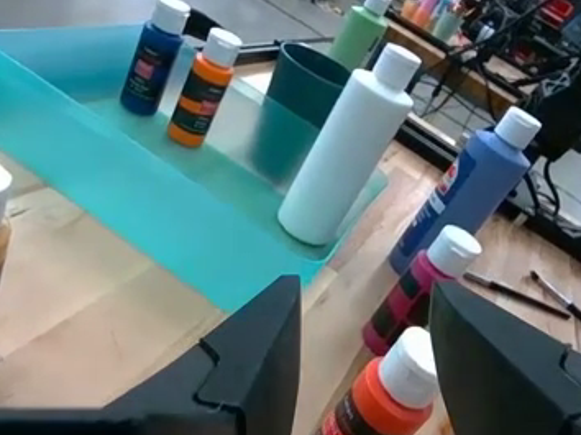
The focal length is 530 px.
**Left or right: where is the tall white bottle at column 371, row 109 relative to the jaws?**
Right.

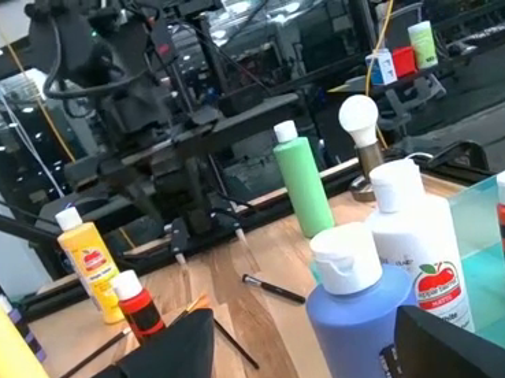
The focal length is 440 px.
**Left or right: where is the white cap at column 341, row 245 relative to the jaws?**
Right.

